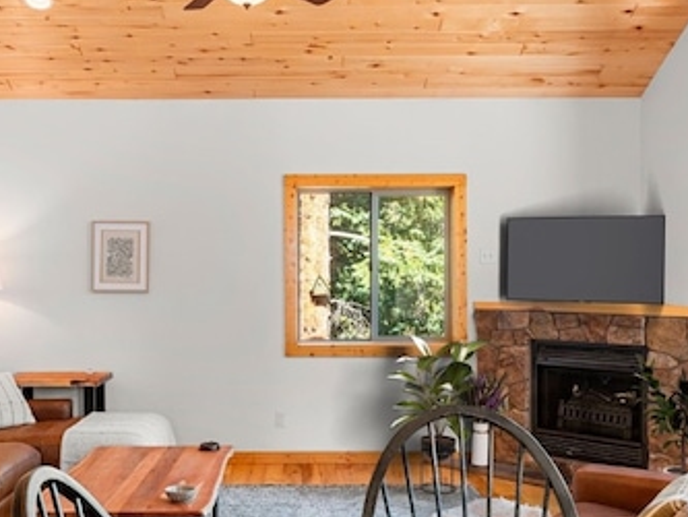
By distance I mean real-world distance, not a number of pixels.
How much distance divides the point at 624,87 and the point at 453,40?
56.8 inches

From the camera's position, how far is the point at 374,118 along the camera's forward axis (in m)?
5.73

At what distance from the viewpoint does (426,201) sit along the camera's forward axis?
591 centimetres

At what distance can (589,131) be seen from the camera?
580 cm

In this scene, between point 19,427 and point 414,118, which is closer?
point 19,427

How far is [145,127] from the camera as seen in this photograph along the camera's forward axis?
5.62 metres

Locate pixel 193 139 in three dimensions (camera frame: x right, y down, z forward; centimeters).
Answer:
(-114, -89, 565)

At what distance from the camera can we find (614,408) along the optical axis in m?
5.29

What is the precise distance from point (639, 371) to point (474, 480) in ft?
4.29

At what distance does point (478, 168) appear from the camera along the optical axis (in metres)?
5.76

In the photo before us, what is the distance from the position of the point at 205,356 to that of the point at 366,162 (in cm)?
190

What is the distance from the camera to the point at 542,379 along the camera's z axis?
551cm

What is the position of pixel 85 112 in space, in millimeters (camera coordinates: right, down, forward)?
(-1948, -1095, 5592)

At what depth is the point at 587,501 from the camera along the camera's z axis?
129 inches

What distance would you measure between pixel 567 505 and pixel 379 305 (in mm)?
4041

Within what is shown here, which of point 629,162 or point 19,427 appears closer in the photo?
point 19,427

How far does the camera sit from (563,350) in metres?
5.42

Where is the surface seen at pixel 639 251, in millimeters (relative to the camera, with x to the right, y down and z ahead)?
(1999, -43, 5349)

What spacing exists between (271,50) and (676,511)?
12.6 feet

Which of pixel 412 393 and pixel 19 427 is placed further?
pixel 412 393

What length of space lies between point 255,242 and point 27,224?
173 cm
